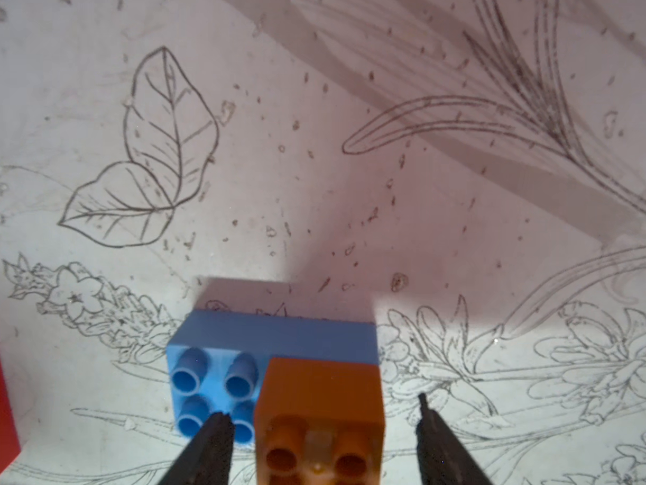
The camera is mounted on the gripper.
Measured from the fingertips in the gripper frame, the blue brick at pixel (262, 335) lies 19 millimetres to the left, 10 millimetres up and 24 millimetres forward.
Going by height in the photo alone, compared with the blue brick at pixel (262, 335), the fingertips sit lower.
